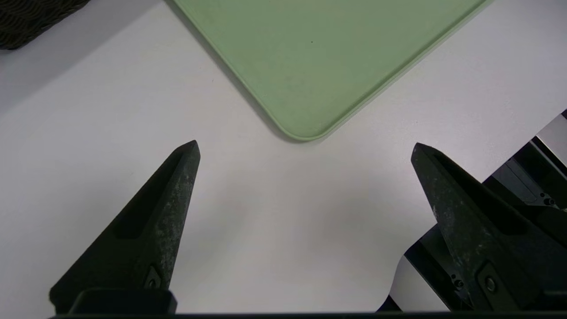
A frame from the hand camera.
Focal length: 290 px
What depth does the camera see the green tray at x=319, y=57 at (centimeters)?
30.4 centimeters
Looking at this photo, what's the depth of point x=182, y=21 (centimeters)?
30.6 centimeters
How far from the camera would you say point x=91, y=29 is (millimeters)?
302 millimeters
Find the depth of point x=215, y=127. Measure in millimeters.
295 millimeters
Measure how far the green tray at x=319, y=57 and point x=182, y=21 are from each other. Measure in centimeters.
15.3 centimeters
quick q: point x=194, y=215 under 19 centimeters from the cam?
no
